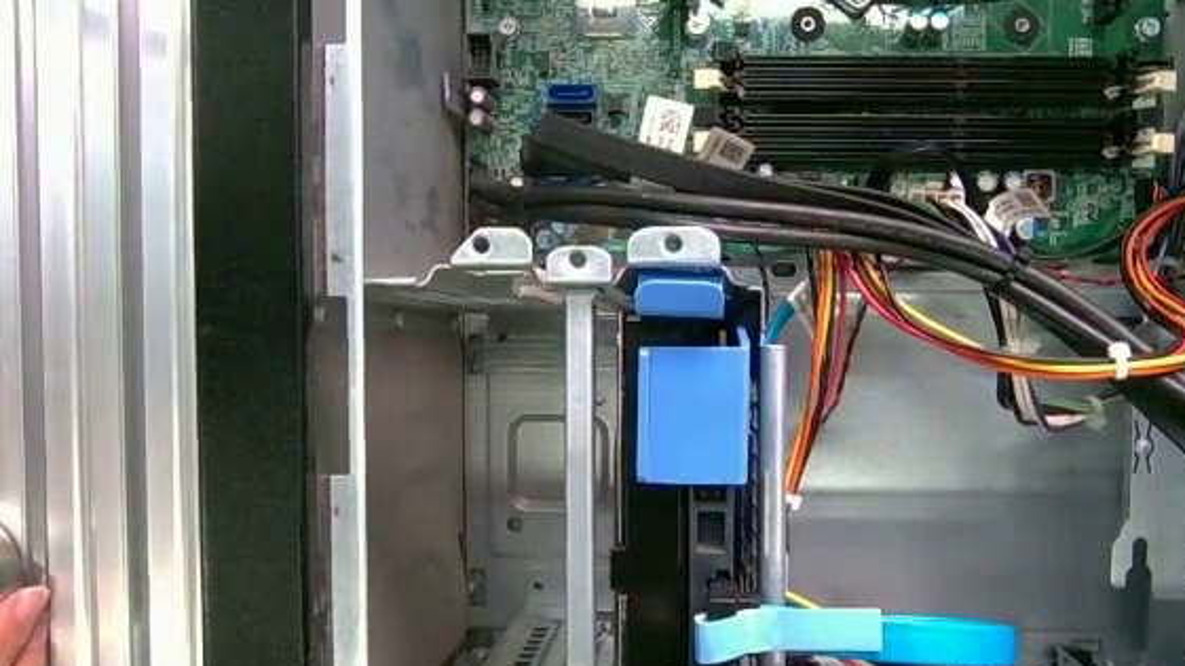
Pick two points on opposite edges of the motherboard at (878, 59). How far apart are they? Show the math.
True size ≈ 24.0 cm
Endpoints: (472, 59), (1158, 59)
Size in pixels = 1158 − 472 = 686 px
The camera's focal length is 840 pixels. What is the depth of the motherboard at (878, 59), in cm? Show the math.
Depth = focal length × true size / size in pixels = 840 × 24.0 / 686 = 29.4 cm
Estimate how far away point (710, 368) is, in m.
0.157
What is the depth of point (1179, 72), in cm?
30.0
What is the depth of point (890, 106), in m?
0.289
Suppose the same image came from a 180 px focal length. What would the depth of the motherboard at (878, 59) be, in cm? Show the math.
Depth = focal length × true size / size in pixels = 180 × 24.0 / 686 = 6.3 cm
